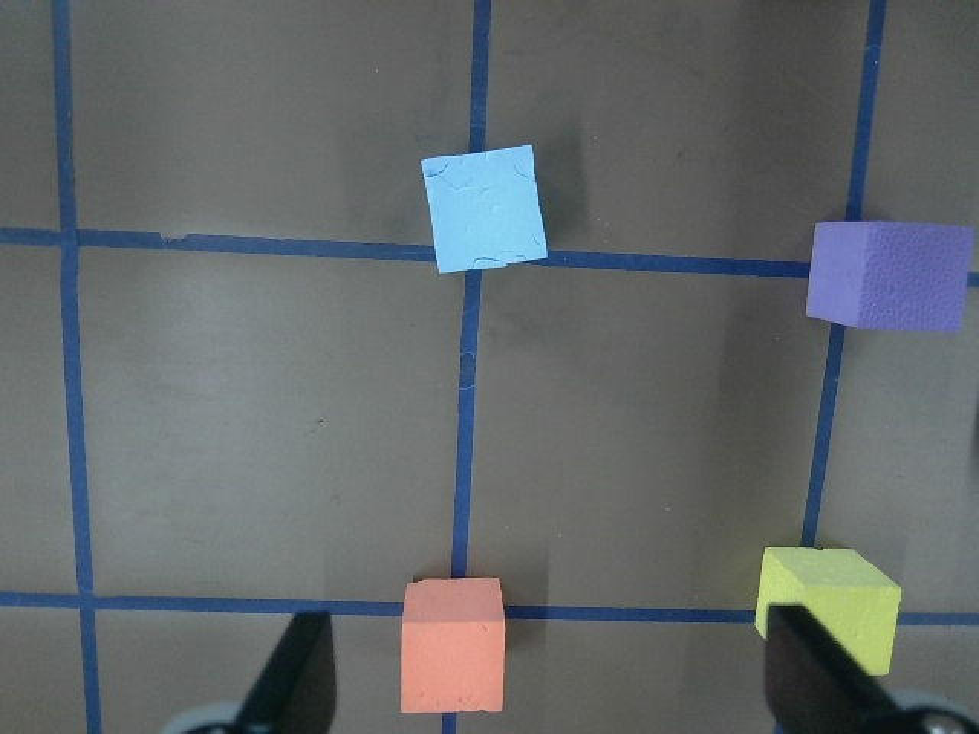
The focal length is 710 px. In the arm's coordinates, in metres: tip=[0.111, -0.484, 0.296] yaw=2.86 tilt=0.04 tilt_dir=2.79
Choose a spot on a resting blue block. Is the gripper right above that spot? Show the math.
Resting blue block: pixel (484, 205)
Spot straight below the gripper: (492, 404)
Error right in the picture ≈ -0.005 m
Error up in the picture ≈ 0.118 m
Picture right, in the arm's axes = (cos(yaw), sin(yaw)) = (cos(2.86), sin(2.86)) = (-0.961, 0.278)
Picture up, in the arm's axes = (-sin(yaw), cos(yaw)) = (-0.278, -0.961)
Move = error right × picture right + error up × picture up = -0.005 × (-0.961, 0.278) + 0.118 × (-0.278, -0.961) = (-0.028, -0.115) m
Goal = tip + move = (0.111, -0.484) + (-0.028, -0.115) = (0.083, -0.599) m
Length of the move = √((-0.028)² + (-0.115)²) = 0.118 m
Lined up (within 0.02 m)? 0.118 ≥ 0.02, so no
